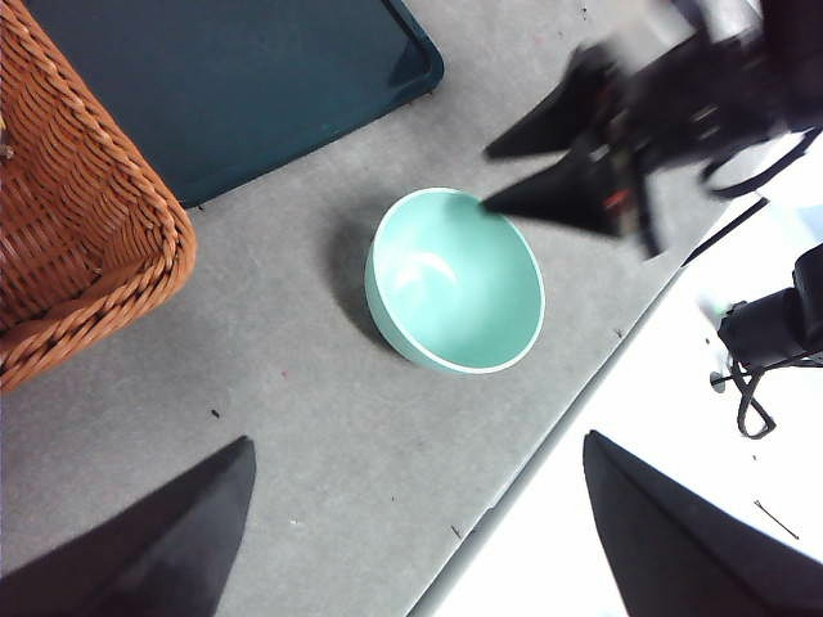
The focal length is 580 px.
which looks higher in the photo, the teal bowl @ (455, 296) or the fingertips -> The teal bowl @ (455, 296)
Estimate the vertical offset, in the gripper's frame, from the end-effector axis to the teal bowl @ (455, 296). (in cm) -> Down 6.3 cm
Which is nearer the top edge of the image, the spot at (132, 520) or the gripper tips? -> The gripper tips
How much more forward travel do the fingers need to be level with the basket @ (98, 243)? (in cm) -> 18.3 cm
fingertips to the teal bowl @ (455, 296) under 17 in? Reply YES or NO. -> YES
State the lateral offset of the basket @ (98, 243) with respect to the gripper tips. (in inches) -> Left 6.4 in
